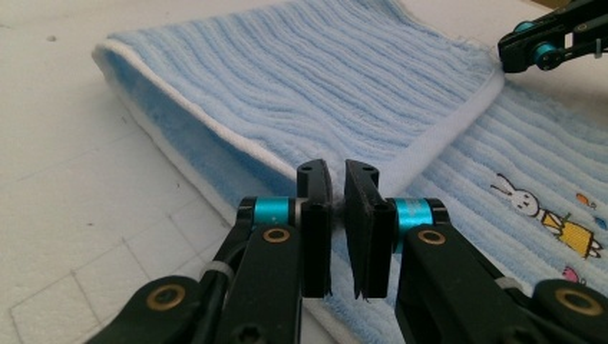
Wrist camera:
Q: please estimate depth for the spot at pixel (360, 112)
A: Looking through the camera, the spot at pixel (360, 112) is about 20.3 cm away.
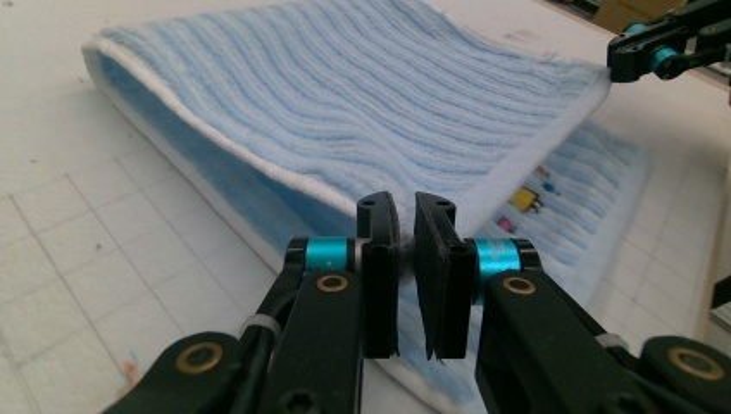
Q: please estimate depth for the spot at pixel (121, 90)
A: Looking through the camera, the spot at pixel (121, 90) is about 19.0 cm away.
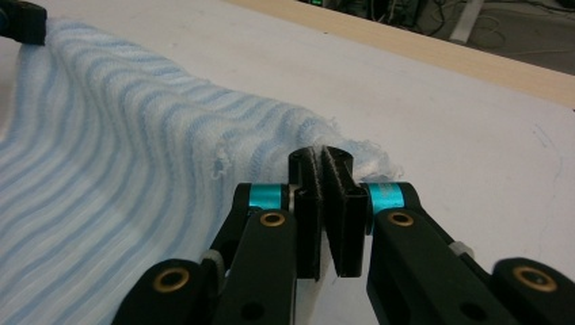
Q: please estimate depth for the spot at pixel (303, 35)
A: Looking through the camera, the spot at pixel (303, 35) is about 28.3 cm away.
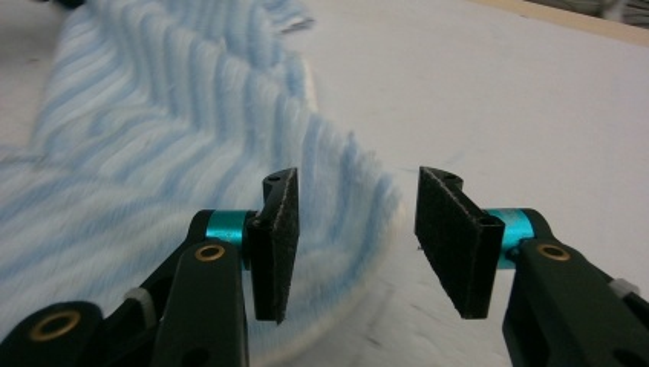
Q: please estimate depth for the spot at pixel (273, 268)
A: Looking through the camera, the spot at pixel (273, 268) is about 7.2 cm away.
